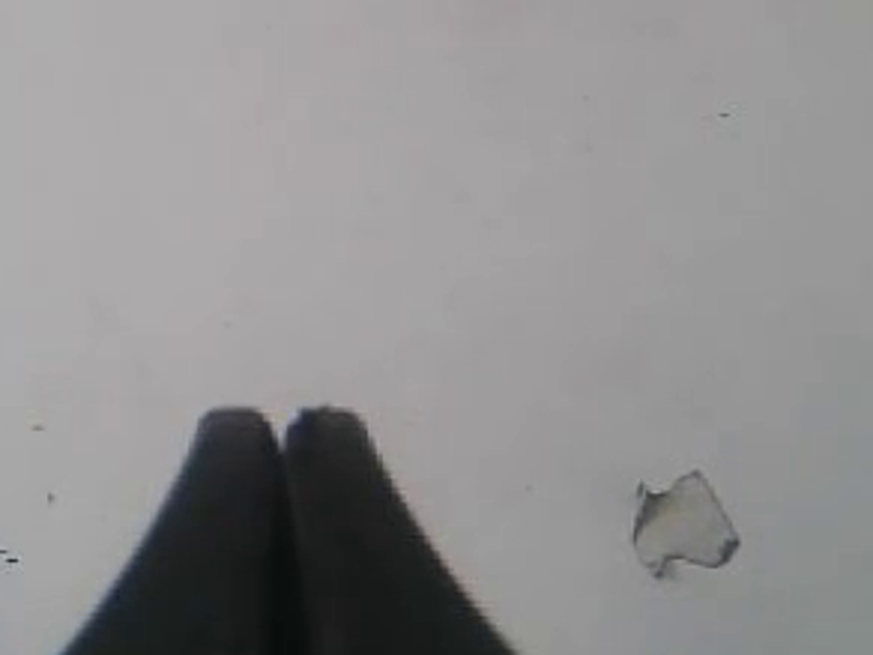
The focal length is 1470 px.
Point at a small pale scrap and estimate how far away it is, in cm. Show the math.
Location: (686, 521)
Endpoints: (635, 538), (724, 513)
Span in pixels = sqrt((724 - 635)^2 + (538 - 513)^2) = 92 px
Real span ≈ 1.9 cm
Distance from the camera = focal length * real span / span in pixels = 1470 * 1.9 / 92 = 30.4 cm
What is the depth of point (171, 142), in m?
0.400
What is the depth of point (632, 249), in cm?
35.1
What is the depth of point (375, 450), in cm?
31.5
